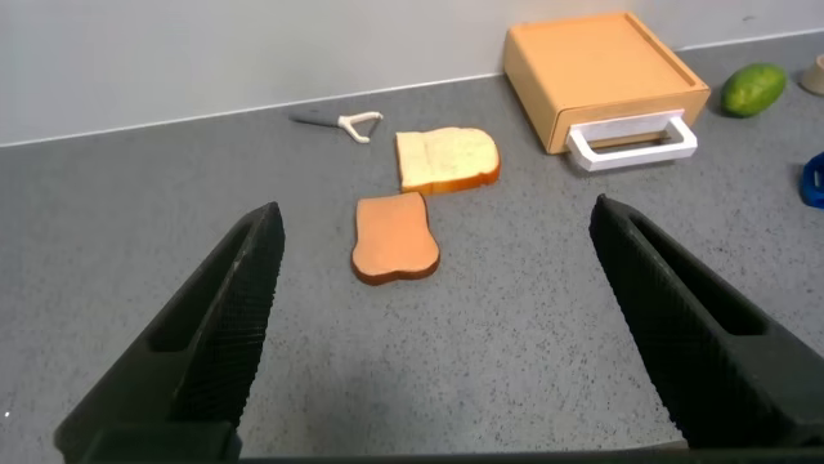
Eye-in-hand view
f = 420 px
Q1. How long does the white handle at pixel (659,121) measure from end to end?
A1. 15.0 centimetres

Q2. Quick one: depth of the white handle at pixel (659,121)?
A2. 52.7 centimetres

